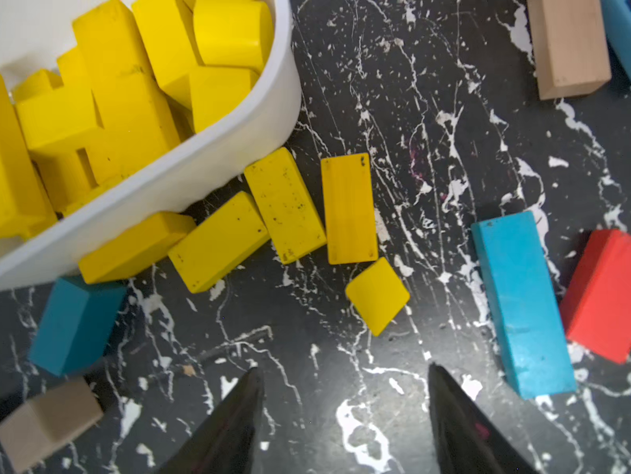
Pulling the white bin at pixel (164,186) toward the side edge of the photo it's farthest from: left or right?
right
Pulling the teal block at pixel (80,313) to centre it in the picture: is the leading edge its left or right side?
right
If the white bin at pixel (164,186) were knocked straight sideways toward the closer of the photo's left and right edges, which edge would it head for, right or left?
left
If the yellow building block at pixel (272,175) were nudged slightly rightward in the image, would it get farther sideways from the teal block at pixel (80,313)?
yes
